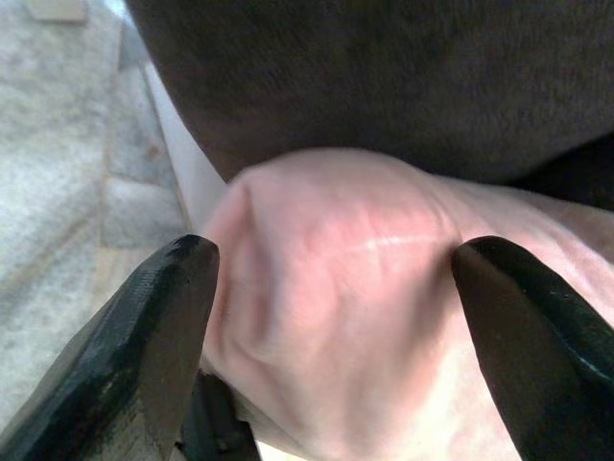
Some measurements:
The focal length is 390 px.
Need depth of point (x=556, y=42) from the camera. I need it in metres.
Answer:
0.110
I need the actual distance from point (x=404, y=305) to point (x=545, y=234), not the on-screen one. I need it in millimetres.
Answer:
85
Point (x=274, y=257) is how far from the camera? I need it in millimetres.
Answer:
89
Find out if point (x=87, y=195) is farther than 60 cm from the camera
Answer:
no
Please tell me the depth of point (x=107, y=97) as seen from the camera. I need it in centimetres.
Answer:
41.8
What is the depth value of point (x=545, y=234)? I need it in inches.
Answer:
5.8
